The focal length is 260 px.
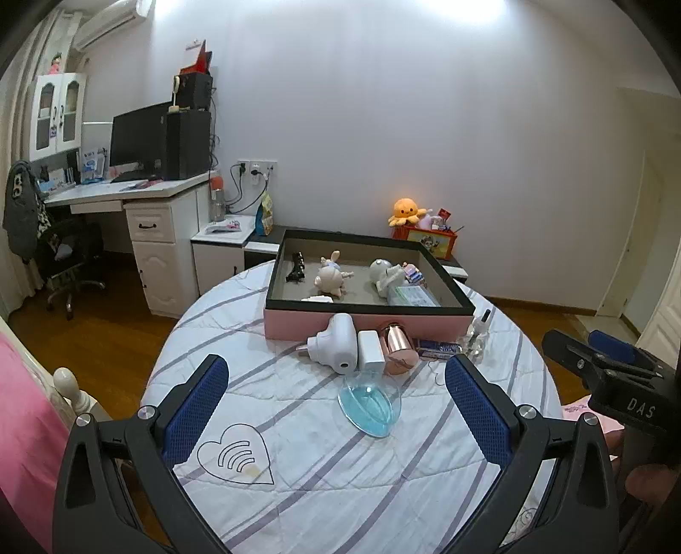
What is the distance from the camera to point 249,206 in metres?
1.496

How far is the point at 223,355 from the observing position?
0.277 meters

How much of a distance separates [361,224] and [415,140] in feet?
1.990

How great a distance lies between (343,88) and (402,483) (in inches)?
62.05

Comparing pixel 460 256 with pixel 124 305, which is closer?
pixel 124 305

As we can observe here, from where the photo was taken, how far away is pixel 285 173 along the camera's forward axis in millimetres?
1414

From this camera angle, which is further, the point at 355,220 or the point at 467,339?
the point at 355,220

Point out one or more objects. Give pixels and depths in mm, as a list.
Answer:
- bedspread (323,460): 189 mm
- box (365,326): 317 mm

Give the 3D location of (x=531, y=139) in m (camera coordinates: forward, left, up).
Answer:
(1.193, -1.327, 0.949)

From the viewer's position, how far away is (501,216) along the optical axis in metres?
1.490

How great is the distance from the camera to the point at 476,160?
1326 mm

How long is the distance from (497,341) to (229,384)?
0.386m

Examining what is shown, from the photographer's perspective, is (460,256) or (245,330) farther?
(460,256)

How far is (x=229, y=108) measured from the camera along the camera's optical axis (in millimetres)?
1202

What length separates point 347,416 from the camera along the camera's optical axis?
9.15 inches

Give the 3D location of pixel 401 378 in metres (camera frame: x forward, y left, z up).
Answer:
(0.286, -0.079, -0.115)

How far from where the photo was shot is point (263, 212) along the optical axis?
1.335 m

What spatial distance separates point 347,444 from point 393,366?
110 mm
